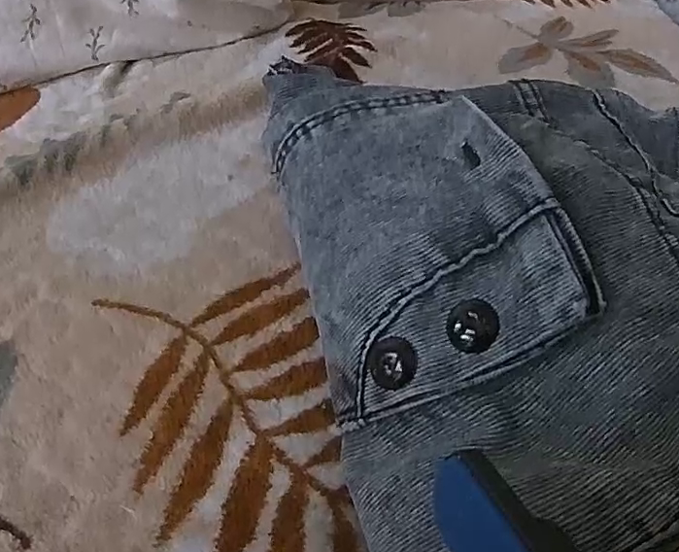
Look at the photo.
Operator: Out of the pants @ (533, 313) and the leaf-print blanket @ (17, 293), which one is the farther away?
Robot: leaf-print blanket
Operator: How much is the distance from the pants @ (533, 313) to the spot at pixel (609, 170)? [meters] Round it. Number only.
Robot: 0.07
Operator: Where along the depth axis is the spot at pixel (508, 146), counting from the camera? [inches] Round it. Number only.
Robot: 7
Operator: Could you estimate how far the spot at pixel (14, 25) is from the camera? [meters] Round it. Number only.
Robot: 0.33
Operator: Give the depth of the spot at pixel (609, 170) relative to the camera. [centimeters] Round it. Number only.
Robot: 18
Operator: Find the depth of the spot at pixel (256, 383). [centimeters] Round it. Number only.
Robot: 21
